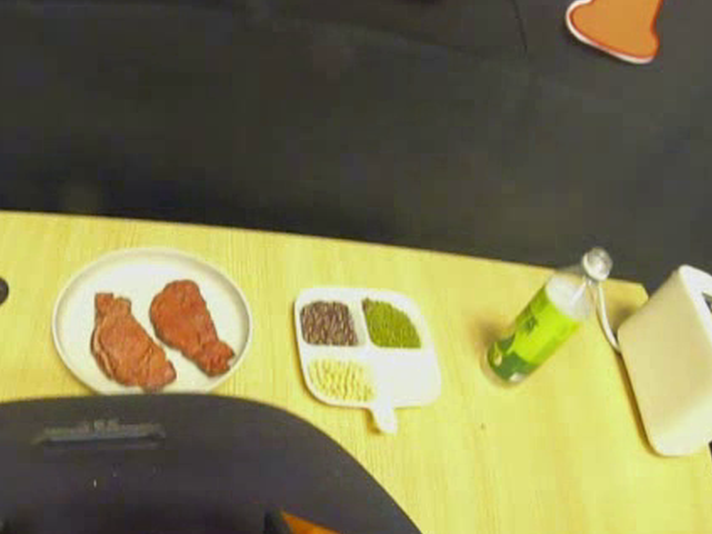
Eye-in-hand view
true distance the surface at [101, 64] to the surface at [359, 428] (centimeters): 52
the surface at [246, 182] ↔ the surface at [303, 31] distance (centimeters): 24
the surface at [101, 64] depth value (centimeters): 51
